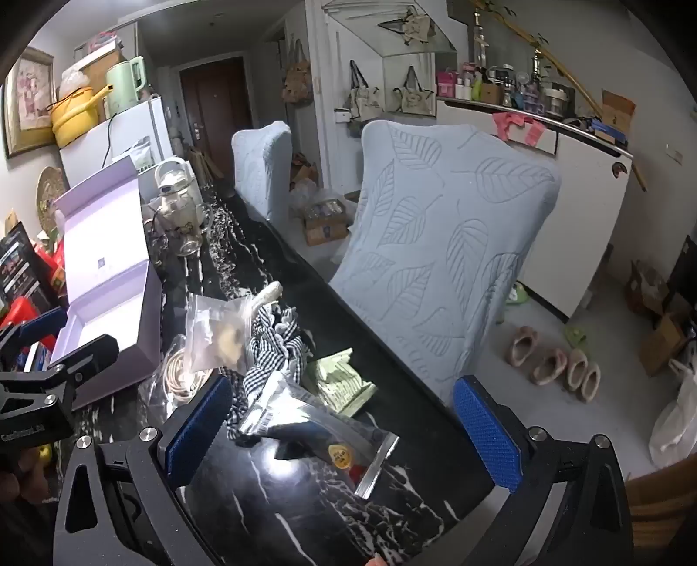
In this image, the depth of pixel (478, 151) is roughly 0.390 m.
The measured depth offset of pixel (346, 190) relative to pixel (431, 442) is 1.932 m.
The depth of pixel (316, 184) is 2.143 m.
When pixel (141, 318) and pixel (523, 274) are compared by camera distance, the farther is pixel (523, 274).
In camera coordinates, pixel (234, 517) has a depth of 0.162 m.
